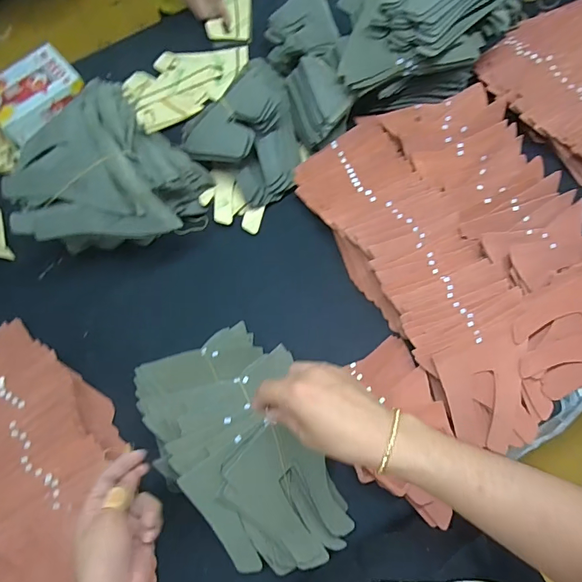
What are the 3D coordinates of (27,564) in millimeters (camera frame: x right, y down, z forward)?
(-324, 336, 513)

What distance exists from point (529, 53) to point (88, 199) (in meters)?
0.742

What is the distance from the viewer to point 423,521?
0.546 m

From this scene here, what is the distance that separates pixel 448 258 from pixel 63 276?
620mm

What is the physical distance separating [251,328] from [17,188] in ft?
1.251

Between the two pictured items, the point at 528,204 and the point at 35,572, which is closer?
the point at 35,572

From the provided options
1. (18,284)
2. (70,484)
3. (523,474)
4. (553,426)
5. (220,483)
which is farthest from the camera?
(18,284)

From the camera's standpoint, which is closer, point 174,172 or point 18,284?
point 174,172

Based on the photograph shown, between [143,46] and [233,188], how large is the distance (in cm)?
42.5

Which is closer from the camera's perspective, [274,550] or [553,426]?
[274,550]

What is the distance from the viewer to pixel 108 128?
530mm

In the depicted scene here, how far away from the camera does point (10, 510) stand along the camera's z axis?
1.701 ft

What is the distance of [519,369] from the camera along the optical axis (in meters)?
0.564

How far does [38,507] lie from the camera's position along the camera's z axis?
525mm

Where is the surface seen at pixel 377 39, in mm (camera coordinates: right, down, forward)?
(132, -384, 639)

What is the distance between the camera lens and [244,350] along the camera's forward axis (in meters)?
0.607

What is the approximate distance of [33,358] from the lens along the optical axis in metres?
0.601

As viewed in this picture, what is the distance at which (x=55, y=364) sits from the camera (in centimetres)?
59.9

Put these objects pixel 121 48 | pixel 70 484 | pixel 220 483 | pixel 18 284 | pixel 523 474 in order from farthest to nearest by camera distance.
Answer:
1. pixel 121 48
2. pixel 18 284
3. pixel 70 484
4. pixel 220 483
5. pixel 523 474

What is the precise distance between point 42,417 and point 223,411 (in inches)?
10.08

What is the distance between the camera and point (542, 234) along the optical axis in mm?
601

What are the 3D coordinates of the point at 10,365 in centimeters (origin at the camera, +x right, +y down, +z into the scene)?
(-40.5, 10.7, 60.2)

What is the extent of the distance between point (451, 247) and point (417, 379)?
20.0cm
